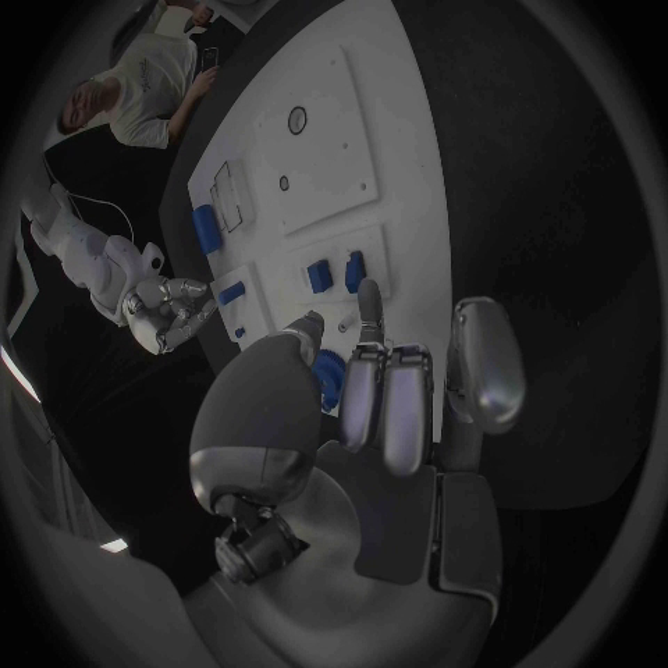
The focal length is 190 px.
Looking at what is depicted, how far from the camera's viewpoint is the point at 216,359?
521 mm

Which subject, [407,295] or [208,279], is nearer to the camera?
[407,295]

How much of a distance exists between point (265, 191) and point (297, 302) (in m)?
0.114

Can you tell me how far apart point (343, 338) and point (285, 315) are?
0.087 metres

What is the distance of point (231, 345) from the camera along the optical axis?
0.408 m

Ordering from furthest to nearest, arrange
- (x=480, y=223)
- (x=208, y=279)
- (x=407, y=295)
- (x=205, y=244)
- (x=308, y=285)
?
(x=208, y=279) > (x=205, y=244) > (x=308, y=285) > (x=407, y=295) > (x=480, y=223)

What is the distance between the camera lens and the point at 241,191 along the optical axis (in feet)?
0.610

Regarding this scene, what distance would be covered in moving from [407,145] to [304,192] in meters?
0.096

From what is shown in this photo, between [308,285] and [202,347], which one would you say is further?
[202,347]

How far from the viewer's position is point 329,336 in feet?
0.741

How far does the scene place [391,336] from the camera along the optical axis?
0.184m

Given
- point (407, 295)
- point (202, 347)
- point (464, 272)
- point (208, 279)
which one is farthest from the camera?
point (202, 347)

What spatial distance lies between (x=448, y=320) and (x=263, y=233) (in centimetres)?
22.0

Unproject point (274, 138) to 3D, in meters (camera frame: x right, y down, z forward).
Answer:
(-0.062, -0.157, 0.142)

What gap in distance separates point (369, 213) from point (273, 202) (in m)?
0.114

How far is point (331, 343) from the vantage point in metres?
0.228

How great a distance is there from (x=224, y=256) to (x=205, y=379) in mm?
492

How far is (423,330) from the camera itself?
16.4 centimetres

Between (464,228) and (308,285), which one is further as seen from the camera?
(308,285)

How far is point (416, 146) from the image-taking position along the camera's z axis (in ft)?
0.343

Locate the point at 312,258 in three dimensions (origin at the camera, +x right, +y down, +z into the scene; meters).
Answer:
(-0.025, -0.062, 0.182)

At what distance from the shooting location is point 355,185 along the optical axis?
133mm

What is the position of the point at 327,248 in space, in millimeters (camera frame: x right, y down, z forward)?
(-9, -65, 170)
